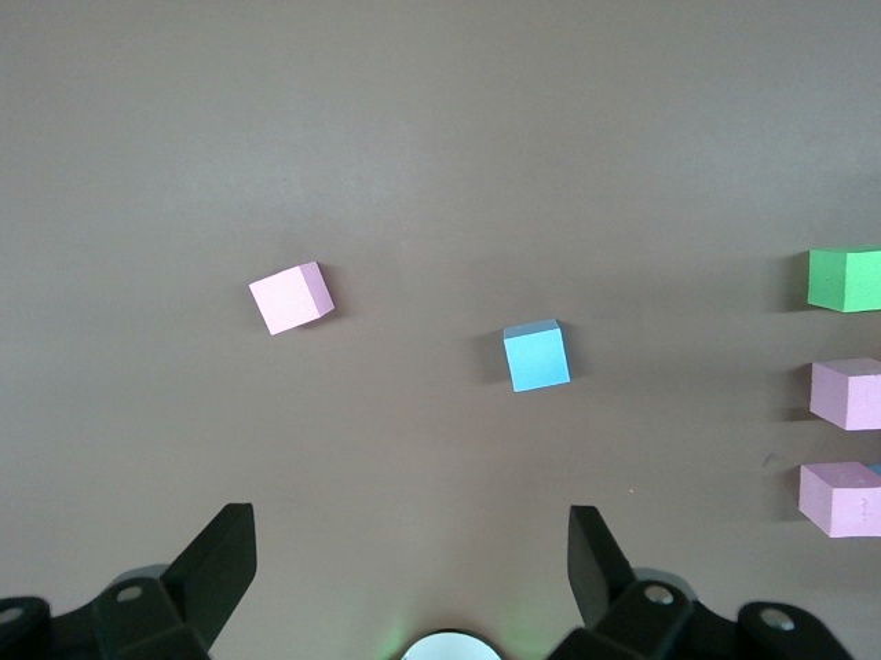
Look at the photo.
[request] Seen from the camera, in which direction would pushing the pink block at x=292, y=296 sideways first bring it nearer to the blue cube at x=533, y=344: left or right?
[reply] right
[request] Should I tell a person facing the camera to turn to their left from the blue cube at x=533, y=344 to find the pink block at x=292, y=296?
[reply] no
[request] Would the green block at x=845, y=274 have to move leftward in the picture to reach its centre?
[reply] yes
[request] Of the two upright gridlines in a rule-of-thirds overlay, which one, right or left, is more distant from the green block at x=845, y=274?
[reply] left
